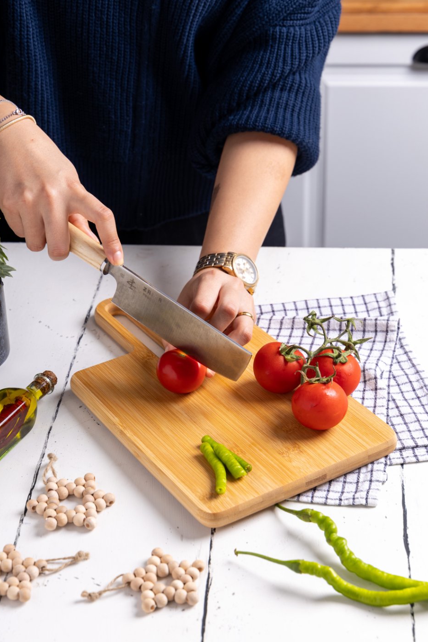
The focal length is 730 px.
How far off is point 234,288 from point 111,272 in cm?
21

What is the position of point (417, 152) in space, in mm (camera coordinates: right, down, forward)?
(622, -514, 2246)

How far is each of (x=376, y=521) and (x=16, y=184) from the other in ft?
2.12

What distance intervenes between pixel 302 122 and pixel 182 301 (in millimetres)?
412

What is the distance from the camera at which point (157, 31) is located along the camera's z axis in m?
1.33

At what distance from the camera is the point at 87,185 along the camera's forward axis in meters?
1.50

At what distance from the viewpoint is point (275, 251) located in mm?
1435

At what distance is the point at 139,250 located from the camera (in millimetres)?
1433

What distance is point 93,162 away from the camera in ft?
4.83

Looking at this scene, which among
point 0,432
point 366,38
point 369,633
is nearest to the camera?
point 369,633

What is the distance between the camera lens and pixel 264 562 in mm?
823

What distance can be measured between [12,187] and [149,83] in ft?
1.59

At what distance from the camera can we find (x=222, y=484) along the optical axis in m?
0.86

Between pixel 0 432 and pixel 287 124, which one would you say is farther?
pixel 287 124

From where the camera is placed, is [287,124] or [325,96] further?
[325,96]

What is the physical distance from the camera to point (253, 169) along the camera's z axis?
1.28 meters

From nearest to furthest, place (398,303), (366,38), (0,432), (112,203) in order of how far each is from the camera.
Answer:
(0,432) < (398,303) < (112,203) < (366,38)

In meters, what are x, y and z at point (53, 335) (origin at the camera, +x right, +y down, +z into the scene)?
(-0.27, 0.02, 1.21)

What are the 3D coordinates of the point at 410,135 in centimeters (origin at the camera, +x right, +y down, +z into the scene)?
(59, -56, 223)

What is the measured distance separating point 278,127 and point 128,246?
1.25 feet

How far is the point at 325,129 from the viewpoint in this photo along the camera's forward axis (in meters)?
2.25

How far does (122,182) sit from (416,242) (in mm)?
1219

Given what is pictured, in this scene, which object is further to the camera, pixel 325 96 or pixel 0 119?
pixel 325 96
